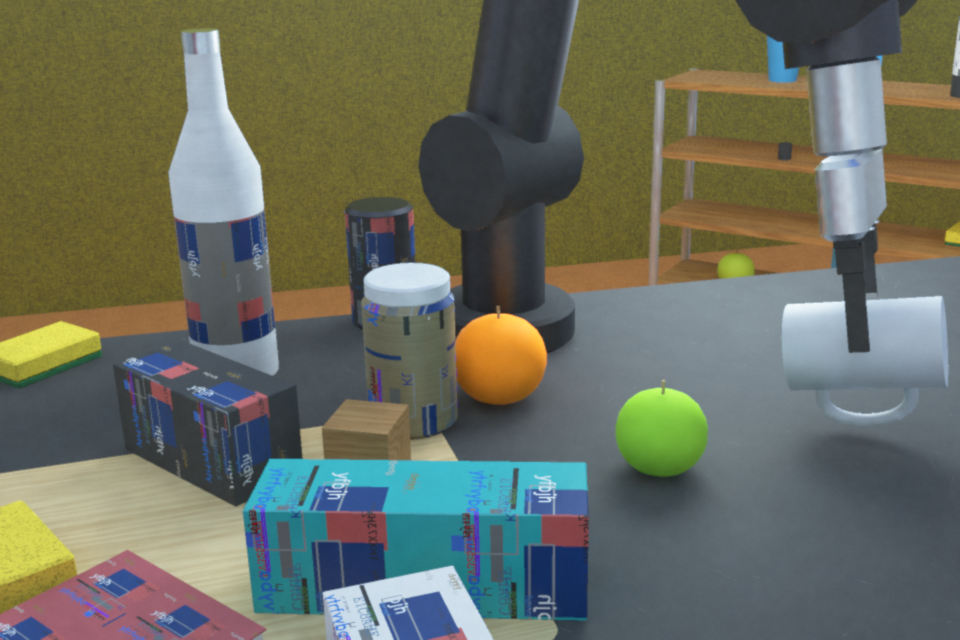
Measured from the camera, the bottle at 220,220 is 91.9 centimeters away.
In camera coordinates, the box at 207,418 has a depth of 76.7 centimeters.
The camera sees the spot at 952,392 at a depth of 92.9 centimeters.
